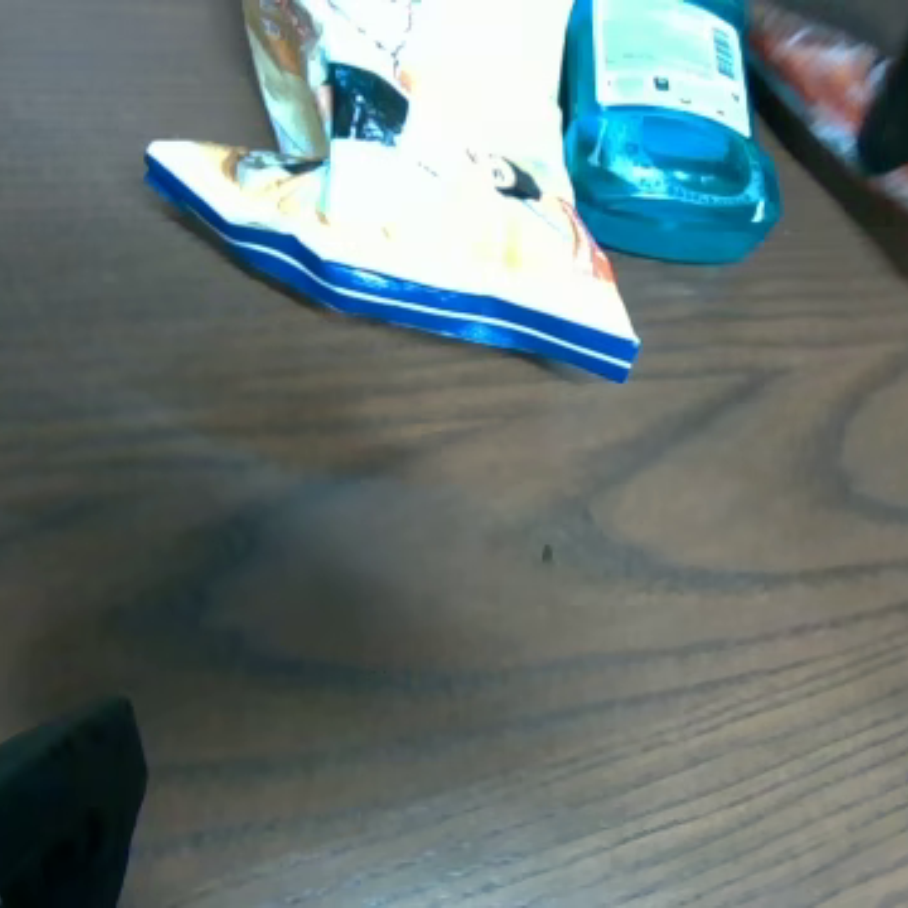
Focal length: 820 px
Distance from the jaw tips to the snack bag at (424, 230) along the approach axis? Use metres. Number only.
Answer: 0.154
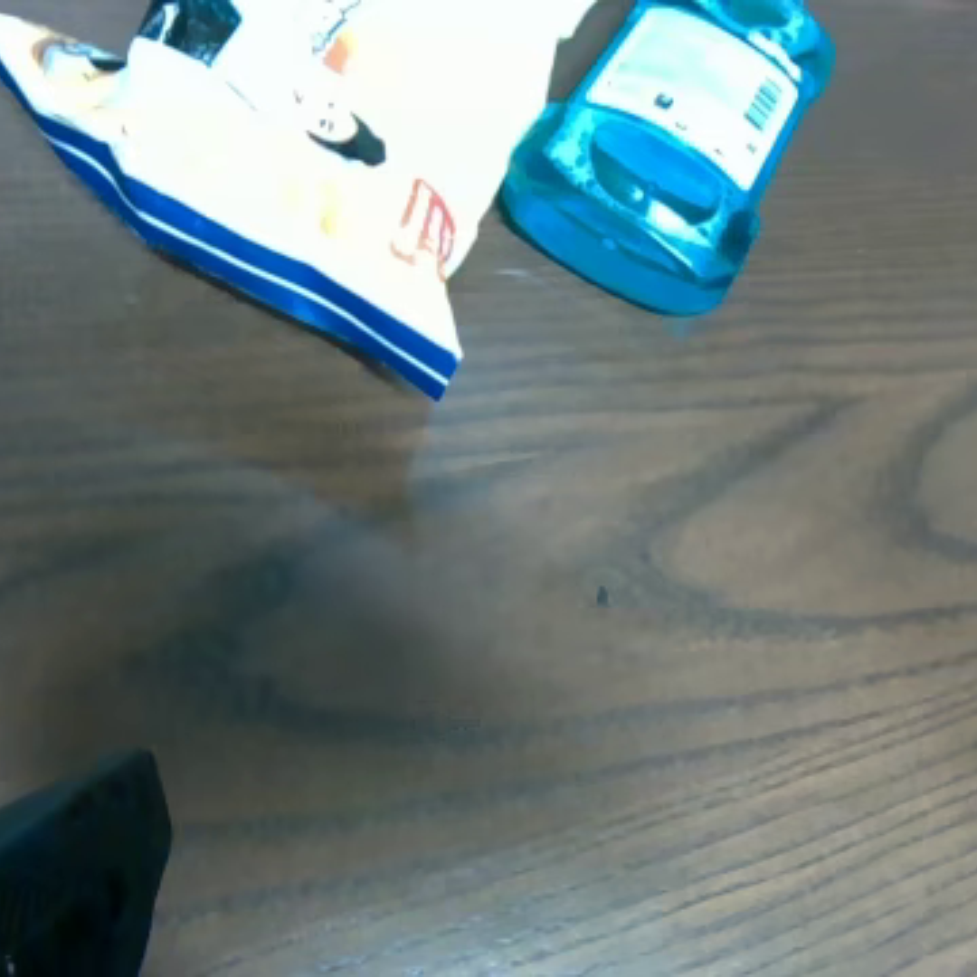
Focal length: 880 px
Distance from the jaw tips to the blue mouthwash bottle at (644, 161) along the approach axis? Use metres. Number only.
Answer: 0.206
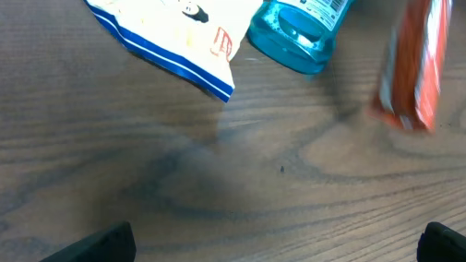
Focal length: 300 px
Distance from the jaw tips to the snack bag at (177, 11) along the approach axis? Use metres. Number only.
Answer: 0.149
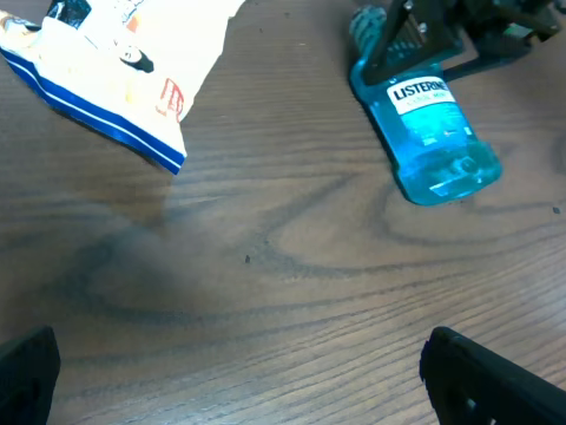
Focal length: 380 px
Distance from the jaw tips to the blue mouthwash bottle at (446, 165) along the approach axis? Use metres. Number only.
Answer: 0.188
